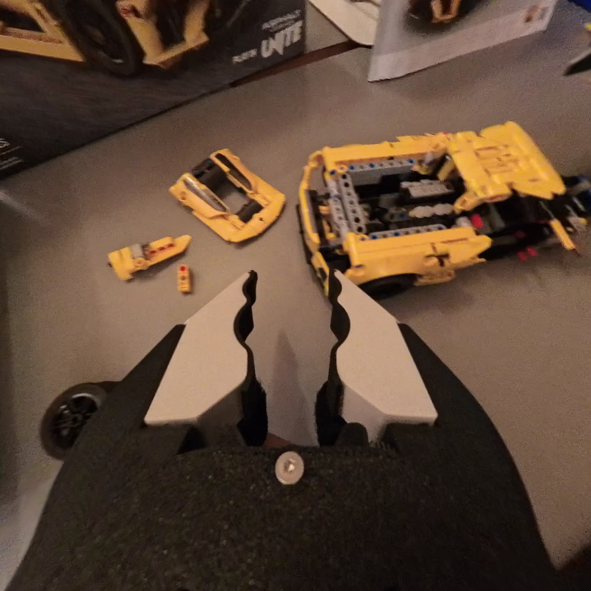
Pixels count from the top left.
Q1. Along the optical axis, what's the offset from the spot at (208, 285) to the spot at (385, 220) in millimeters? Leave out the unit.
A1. -30

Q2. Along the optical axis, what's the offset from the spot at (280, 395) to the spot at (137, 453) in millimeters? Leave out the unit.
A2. -125

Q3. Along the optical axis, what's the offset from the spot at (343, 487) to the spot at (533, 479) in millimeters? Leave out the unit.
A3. 115

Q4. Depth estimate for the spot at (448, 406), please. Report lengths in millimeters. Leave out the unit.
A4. 65

